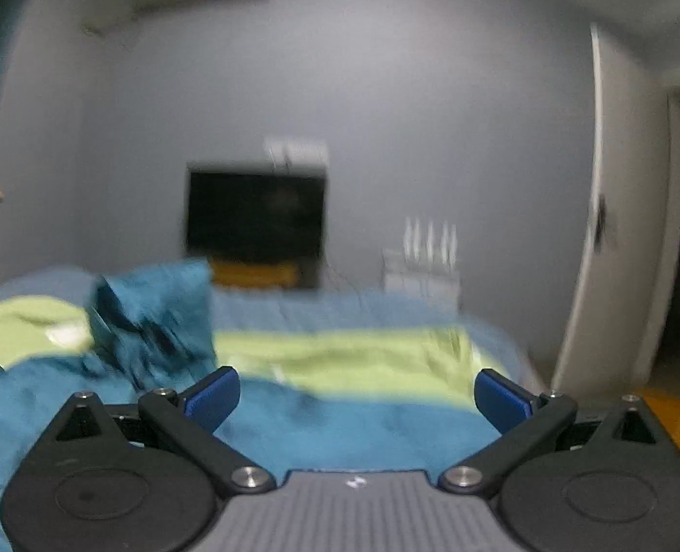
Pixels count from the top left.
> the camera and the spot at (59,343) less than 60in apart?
Yes.
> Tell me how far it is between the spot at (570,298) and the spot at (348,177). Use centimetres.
153.2
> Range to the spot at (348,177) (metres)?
1.987
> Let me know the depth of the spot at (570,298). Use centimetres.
187.6
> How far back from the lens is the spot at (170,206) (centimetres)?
216.9
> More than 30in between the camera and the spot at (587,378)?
Yes.
